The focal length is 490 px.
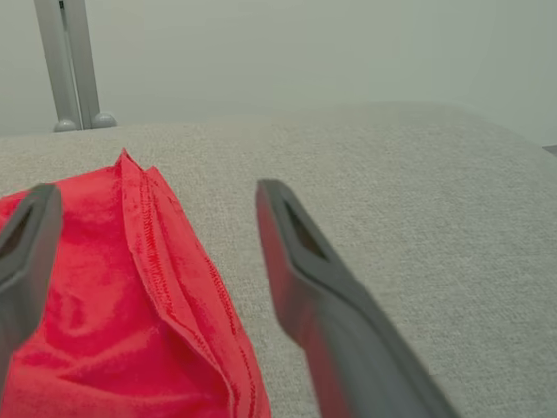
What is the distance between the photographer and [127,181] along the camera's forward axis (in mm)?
297

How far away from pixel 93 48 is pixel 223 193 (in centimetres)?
43.8

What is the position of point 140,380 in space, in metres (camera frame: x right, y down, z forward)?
(-0.061, 0.078, 0.221)

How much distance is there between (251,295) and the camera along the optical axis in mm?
278

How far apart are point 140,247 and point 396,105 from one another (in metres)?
0.34

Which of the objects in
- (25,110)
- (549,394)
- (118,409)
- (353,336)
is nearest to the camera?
(353,336)

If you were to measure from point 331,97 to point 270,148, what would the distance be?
44.6 cm

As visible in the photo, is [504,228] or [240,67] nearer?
[504,228]

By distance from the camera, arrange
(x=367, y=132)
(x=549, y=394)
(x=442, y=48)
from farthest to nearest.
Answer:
(x=442, y=48)
(x=367, y=132)
(x=549, y=394)

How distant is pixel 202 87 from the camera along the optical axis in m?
0.75

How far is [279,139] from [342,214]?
114mm

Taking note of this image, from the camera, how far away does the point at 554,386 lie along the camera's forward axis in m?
0.26

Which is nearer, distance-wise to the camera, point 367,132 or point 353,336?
point 353,336

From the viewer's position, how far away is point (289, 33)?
0.74 m

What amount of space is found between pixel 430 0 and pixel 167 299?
2.343 ft

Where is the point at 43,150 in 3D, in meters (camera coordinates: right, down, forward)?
(-0.203, -0.049, 0.398)

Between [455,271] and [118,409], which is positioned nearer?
[118,409]

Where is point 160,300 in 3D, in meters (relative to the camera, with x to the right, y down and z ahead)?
(-0.056, 0.045, 0.238)

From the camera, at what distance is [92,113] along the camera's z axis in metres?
0.72

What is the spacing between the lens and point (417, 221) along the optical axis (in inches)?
13.83

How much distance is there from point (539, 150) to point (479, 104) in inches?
20.38

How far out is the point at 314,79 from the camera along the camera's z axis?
2.640ft

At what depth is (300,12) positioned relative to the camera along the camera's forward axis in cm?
73.2
